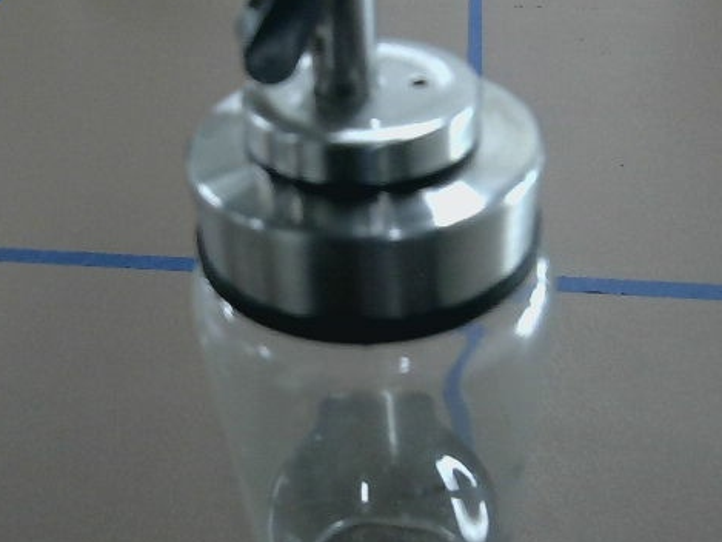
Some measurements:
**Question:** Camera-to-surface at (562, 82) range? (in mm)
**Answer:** 470 mm or so.

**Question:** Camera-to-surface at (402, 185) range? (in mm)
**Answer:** 91 mm or so.

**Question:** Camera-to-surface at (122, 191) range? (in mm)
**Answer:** 386 mm or so.

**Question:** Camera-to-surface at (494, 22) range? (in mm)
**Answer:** 545 mm or so.

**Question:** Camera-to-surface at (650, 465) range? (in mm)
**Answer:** 250 mm or so.

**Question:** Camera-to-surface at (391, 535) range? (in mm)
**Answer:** 137 mm or so.

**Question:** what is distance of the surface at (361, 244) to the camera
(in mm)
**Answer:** Its depth is about 88 mm.

